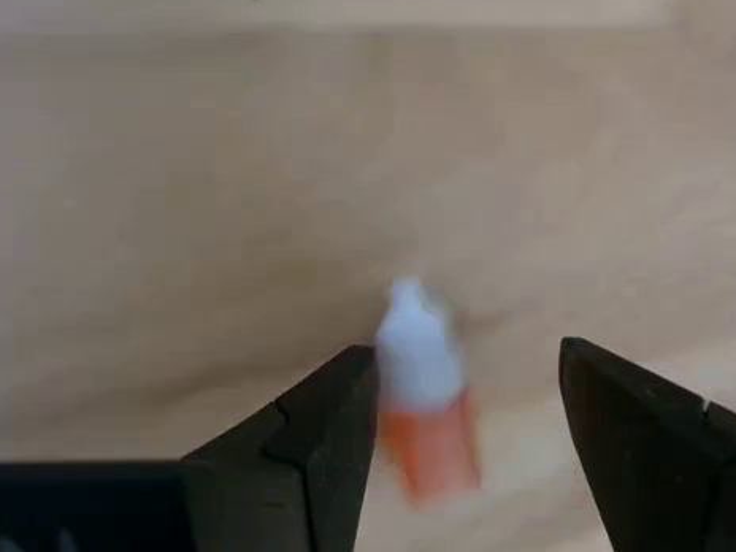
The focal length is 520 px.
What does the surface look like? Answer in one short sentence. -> It is a light brown surface that looks like wood.
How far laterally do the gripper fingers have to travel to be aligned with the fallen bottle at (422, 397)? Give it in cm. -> Close to 1.0 cm left.
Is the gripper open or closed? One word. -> Open
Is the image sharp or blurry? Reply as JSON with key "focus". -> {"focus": "blurry"}
